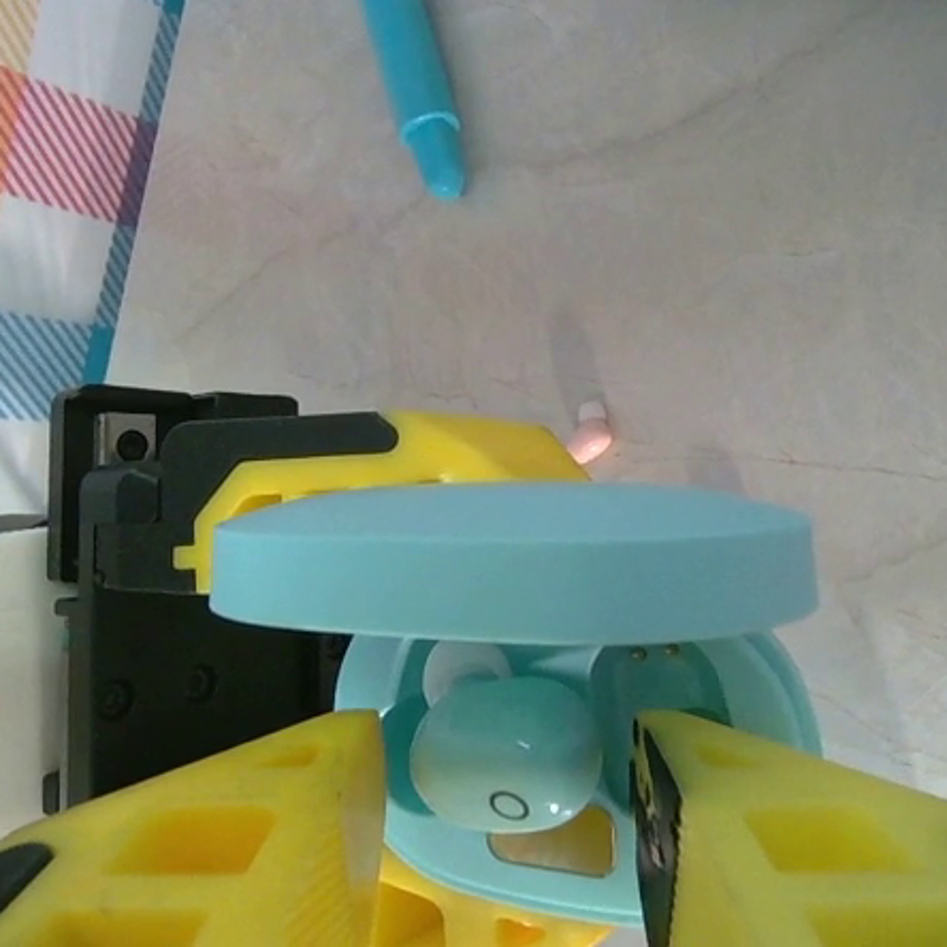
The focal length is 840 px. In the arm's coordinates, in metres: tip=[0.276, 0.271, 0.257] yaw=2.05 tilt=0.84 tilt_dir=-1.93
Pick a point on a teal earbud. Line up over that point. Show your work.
Teal earbud: at (504, 756)
Going straight down, the gripper lands at: (506, 754)
Gap right in the image ≈ 0.003 m
Gap up in the image ≈ 0.002 m
Image right, in the arm's axes = (cos(yaw), sin(yaw)) = (cos(2.05), sin(2.05)) = (-0.461, 0.887)
Image up, in the arm's axes = (-sin(yaw), cos(yaw)) = (-0.887, -0.461)
Move = gap right × image right + gap up × image up = 0.003 × (-0.461, 0.887) + 0.002 × (-0.887, -0.461) = (-0.003, 0.002) m
Target = tip + move = (0.276, 0.271) + (-0.003, 0.002) = (0.273, 0.273) m
Distance to move = √((-0.003)² + 0.002²) = 0.004 m
Lined up before the move (within 0.02 m)? 0.004 < 0.02, so yes
